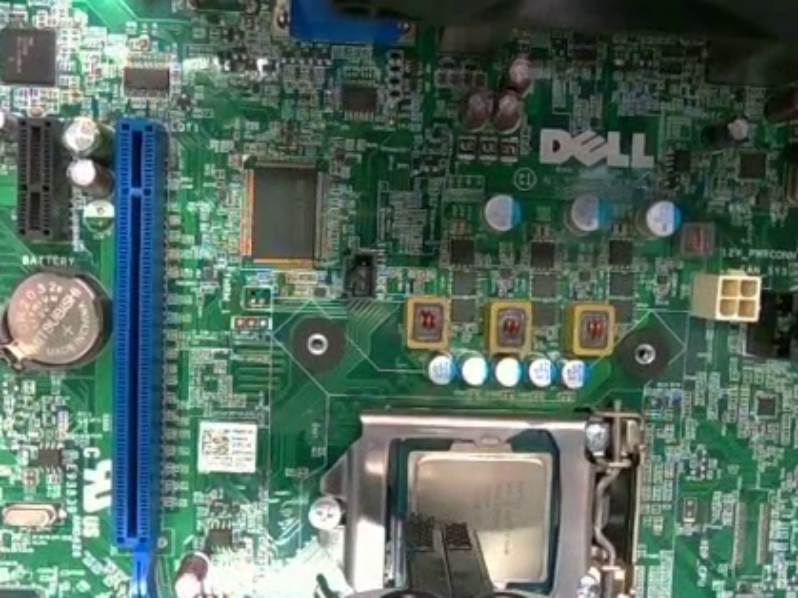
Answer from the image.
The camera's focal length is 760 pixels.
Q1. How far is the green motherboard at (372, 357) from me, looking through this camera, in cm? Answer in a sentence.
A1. Along the camera's viewing axis, the green motherboard at (372, 357) is 17.1 cm out.

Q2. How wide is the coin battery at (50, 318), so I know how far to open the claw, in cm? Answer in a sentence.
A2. A gripper closing on the coin battery at (50, 318) needs an opening of about 2.3 cm.

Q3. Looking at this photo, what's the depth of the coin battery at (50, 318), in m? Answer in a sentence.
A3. Seen from the camera, the coin battery at (50, 318) lies at a depth of 0.161 m.

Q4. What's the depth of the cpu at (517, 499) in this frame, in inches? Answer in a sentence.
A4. In this image, the depth of the cpu at (517, 499) is roughly 6.7 in.

